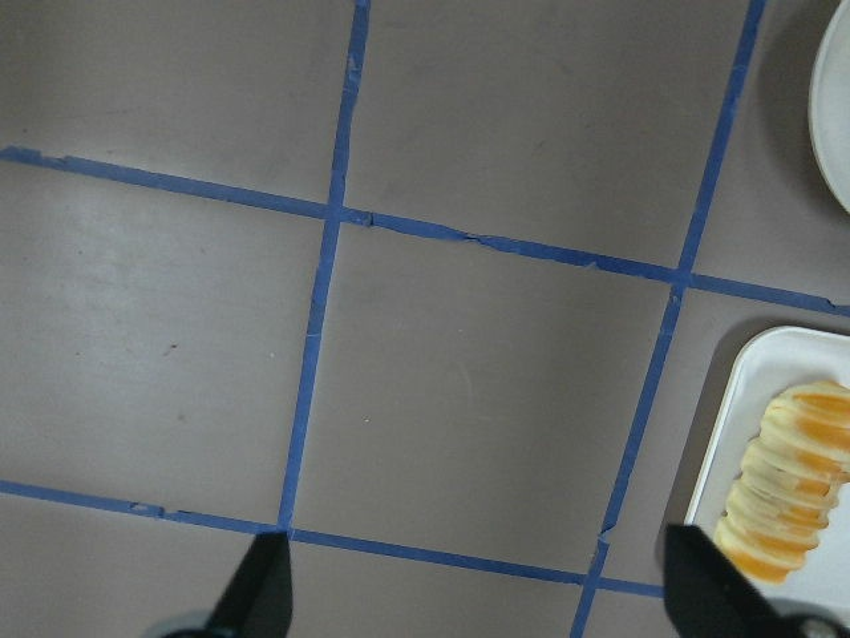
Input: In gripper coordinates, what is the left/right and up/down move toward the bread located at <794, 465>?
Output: 9.1 in to the right; 2.6 in down
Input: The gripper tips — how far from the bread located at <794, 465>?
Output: 13.4 in
